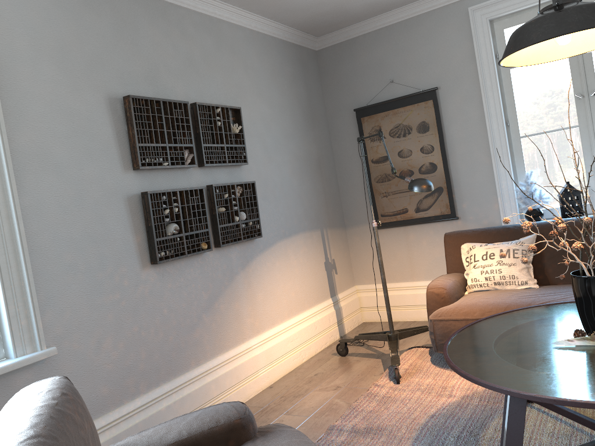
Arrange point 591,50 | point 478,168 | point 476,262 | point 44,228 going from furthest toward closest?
point 478,168
point 476,262
point 44,228
point 591,50

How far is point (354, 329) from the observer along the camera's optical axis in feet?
15.6

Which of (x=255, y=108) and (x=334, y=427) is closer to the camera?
(x=334, y=427)

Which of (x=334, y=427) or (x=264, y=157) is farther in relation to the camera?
(x=264, y=157)

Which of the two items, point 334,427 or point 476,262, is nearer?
point 334,427

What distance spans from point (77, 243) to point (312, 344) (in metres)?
2.21

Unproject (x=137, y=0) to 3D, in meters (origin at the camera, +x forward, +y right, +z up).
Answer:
(3.10, -0.96, 1.32)

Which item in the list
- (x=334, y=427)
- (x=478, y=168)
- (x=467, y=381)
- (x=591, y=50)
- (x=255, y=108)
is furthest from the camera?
(x=478, y=168)

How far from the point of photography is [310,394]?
3.34 metres

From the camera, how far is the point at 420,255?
4.64 metres

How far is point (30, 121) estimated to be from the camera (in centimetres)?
243

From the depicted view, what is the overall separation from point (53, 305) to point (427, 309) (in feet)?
7.42

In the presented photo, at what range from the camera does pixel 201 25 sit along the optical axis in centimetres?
356

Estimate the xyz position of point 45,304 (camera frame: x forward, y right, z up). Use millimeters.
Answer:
(2382, -1164, -393)

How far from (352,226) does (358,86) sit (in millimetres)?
1312

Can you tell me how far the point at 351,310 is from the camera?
4.79 metres

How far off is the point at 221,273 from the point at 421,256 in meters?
2.02

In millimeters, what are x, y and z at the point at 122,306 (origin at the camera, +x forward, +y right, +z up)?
(2735, -927, -460)

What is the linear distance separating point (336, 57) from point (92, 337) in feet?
11.2

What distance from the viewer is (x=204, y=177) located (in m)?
3.40

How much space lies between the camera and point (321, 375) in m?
3.66

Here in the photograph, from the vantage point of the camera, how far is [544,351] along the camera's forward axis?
205cm

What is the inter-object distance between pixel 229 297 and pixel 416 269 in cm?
196
